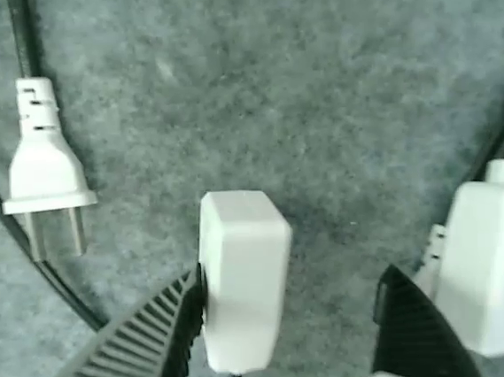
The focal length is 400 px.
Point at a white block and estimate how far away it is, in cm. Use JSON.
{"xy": [242, 277], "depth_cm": 11.0}
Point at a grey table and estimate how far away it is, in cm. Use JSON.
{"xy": [320, 100], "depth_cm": 11.7}
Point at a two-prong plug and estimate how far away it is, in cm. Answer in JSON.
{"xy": [47, 175], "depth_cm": 11.3}
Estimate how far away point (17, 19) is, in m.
0.105
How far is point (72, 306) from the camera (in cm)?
13.8
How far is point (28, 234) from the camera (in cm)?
12.6
